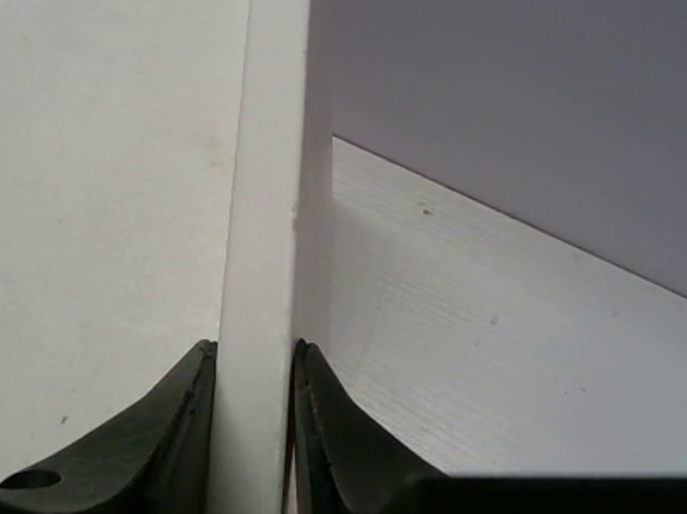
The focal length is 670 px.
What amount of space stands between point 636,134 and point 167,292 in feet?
0.812

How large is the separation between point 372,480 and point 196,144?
125 millimetres

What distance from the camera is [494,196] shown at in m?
0.428

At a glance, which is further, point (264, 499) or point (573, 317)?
point (573, 317)

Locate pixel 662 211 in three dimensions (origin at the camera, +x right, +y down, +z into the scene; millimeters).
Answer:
(164, -23, 363)

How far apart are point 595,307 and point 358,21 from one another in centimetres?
22.0

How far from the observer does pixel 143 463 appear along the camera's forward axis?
79mm

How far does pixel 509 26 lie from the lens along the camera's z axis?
304 mm

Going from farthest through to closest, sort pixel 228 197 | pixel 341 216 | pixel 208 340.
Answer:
pixel 341 216, pixel 228 197, pixel 208 340

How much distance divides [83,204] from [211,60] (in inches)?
2.14

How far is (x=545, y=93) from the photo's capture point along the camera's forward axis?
32.9 centimetres

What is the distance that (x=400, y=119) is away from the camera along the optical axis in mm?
405

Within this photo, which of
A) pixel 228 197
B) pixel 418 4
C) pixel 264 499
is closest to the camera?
pixel 264 499

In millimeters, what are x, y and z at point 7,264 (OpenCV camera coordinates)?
(-88, 2, 168)

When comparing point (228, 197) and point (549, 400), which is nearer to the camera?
point (228, 197)

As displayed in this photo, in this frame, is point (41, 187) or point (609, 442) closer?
point (41, 187)

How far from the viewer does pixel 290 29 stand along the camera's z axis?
0.485 ft

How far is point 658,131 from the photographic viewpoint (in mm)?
315

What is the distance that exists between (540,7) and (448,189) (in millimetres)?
168

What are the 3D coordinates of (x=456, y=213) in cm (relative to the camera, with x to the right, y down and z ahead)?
(7.1, -2.7, 43.8)

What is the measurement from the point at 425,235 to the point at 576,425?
5.63 inches

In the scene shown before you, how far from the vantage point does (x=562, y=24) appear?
288mm

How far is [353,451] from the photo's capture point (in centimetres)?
8.7
